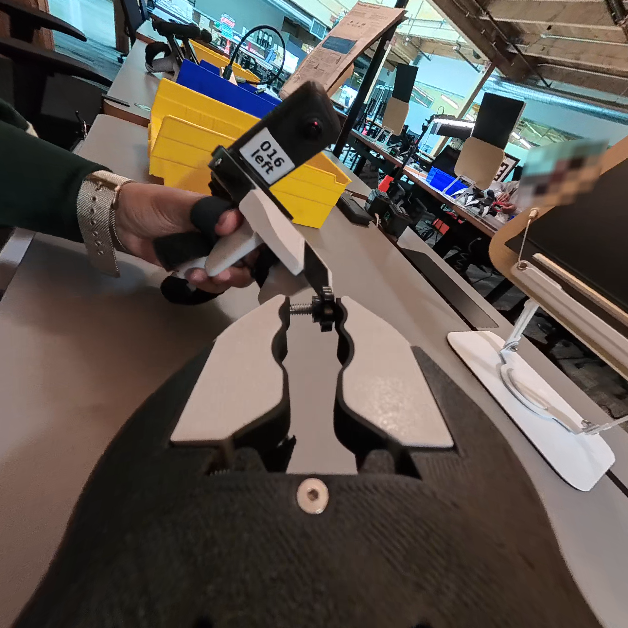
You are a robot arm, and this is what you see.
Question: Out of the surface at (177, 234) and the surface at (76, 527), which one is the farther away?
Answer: The surface at (177, 234), I'd say.

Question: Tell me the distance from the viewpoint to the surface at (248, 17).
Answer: Roughly 4.71 m.

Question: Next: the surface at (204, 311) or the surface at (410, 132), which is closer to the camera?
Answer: The surface at (204, 311) is nearer.

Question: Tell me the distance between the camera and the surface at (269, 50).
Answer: Roughly 4.94 m from the viewpoint.

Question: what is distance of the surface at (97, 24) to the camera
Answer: Maybe 3.91 m.

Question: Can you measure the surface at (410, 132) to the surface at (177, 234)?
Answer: Straight line: 5.83 m.

